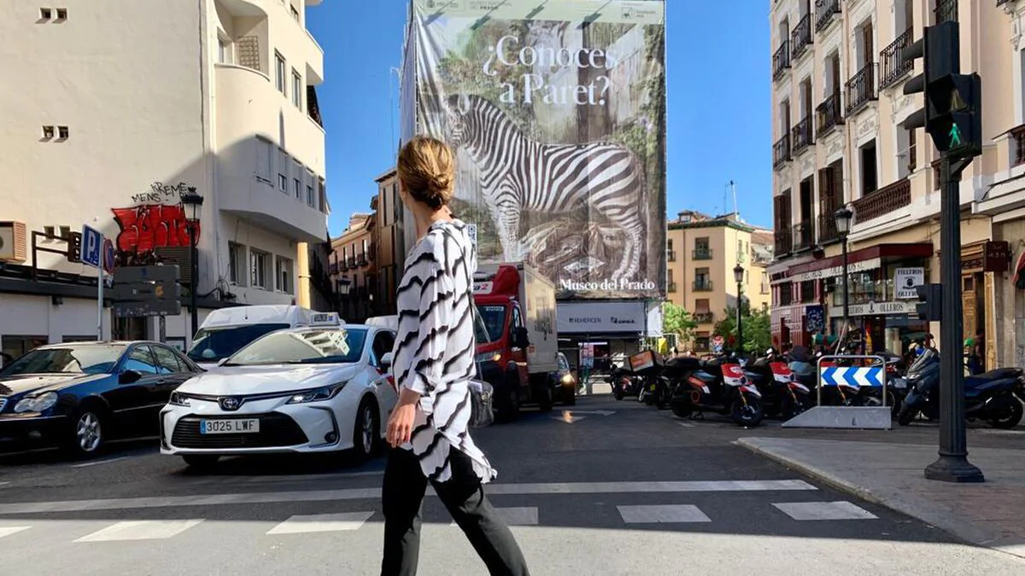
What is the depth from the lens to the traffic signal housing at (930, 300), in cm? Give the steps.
Edges: (929, 283), (929, 321)
Actual span across the view ≈ 30.4 cm
Span in the image = 321 − 283 = 38 px
Focal length ≈ 910 px
Depth = focal length × actual span / span in the image = 910 × 30.4 / 38 = 728.0 cm
